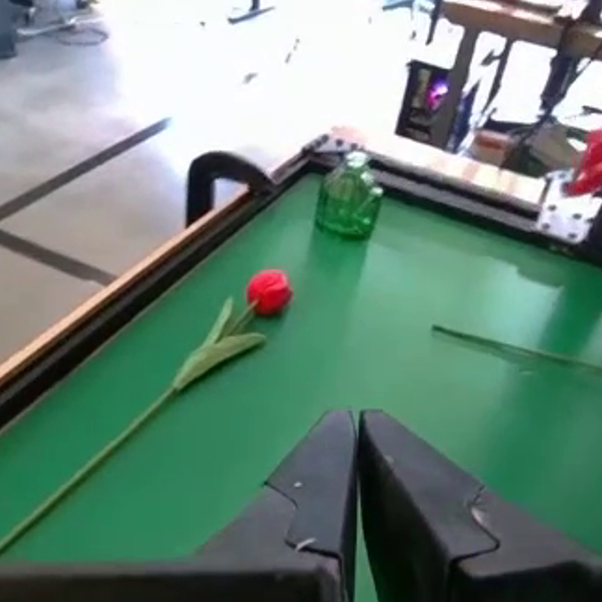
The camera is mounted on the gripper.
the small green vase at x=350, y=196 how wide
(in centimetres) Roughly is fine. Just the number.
6
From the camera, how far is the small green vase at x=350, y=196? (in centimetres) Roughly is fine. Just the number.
62
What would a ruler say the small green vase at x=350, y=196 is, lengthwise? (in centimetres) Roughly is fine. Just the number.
9
